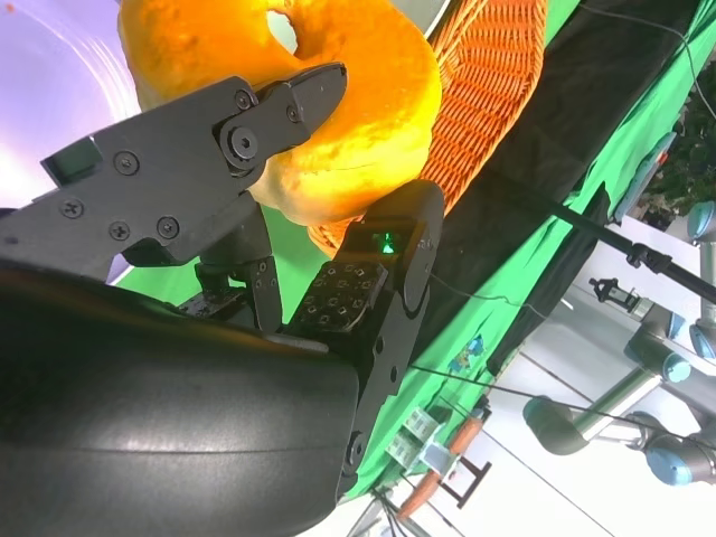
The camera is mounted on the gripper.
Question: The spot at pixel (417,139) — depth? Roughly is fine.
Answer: About 154 millimeters.

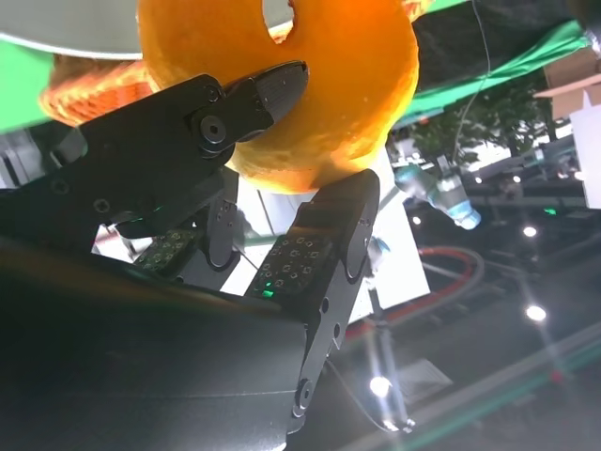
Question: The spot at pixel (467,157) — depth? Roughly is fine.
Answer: About 3238 millimeters.

